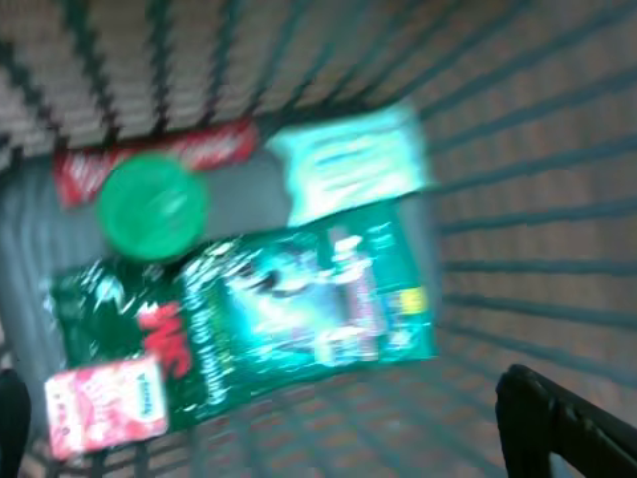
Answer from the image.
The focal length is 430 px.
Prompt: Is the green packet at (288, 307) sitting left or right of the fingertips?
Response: right

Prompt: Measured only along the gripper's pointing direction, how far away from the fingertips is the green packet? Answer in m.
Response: 0.216m

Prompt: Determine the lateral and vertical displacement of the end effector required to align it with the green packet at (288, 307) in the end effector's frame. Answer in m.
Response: right: 0.013m, then down: 0.128m

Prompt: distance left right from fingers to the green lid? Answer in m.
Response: left: 0.072m

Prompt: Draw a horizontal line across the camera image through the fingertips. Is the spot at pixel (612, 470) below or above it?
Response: below

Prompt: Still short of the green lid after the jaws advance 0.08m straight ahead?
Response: yes

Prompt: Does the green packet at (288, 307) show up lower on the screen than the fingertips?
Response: no

